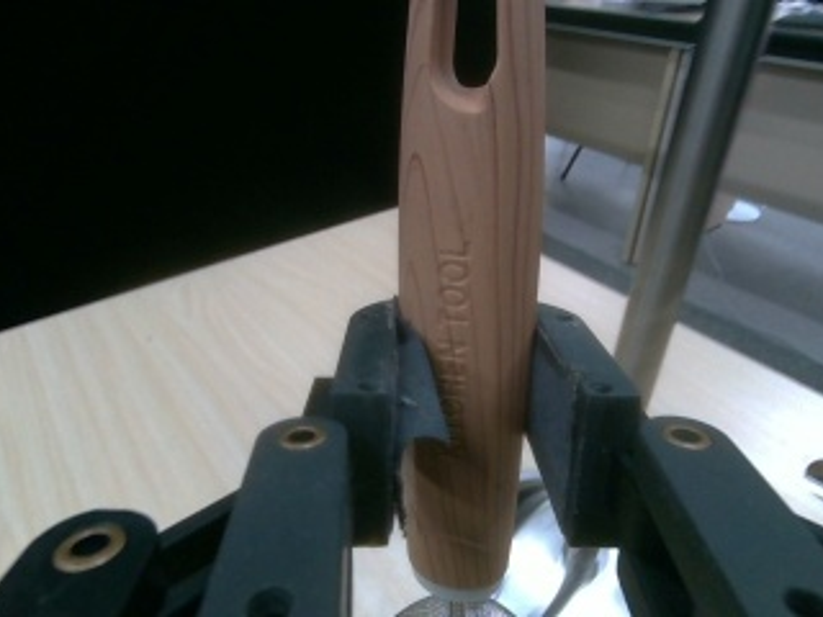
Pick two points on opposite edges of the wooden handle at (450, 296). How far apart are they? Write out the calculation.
True span ≈ 2.3 cm
Opposite edges: (399, 294), (536, 300)
Apparent span = √((536 − 399)² + (300 − 294)²) = 137 px
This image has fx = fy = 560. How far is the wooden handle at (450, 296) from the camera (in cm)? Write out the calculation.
Depth = focal length × true span ÷ apparent span = 560 × 2.3 ÷ 137 = 9.4 cm
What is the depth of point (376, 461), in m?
0.078
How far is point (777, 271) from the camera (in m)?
1.708
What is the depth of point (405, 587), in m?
0.308
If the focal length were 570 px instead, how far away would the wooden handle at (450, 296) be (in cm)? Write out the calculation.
Depth = focal length × true span ÷ apparent span = 570 × 2.3 ÷ 137 = 9.6 cm
